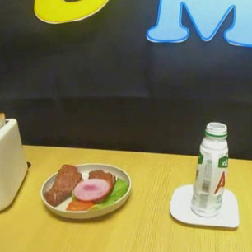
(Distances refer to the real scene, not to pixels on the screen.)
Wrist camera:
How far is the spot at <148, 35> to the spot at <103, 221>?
As the crow flies, the spot at <148, 35> to the spot at <103, 221> is 55.2 centimetres.
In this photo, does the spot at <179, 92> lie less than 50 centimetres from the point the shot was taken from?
nope
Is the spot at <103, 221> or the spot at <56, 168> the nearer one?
Of the spot at <103, 221> and the spot at <56, 168>, the shallower in depth is the spot at <103, 221>.
